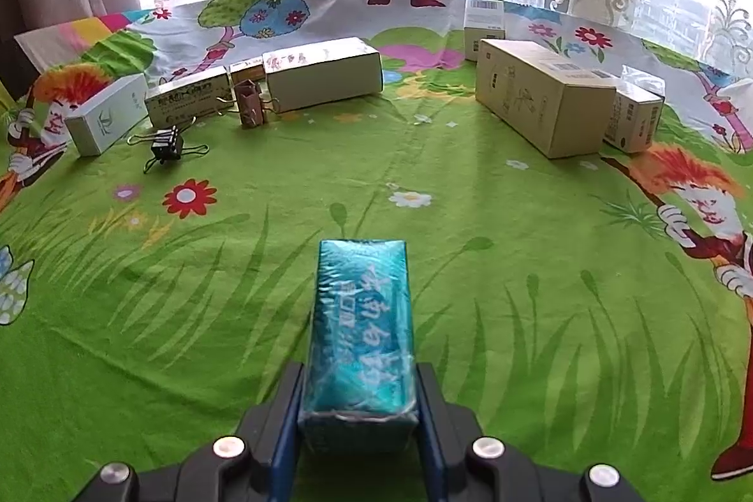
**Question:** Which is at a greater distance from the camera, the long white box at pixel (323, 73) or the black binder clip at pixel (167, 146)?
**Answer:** the long white box

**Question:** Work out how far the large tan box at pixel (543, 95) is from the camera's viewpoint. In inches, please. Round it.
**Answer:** 8 in

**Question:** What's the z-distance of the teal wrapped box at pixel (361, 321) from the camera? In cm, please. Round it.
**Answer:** 11 cm

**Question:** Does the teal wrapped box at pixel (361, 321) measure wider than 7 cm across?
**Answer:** no

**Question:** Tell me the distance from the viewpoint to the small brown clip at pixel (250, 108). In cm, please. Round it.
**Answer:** 26 cm

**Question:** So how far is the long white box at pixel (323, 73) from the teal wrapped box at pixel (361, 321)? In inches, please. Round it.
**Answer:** 9 in

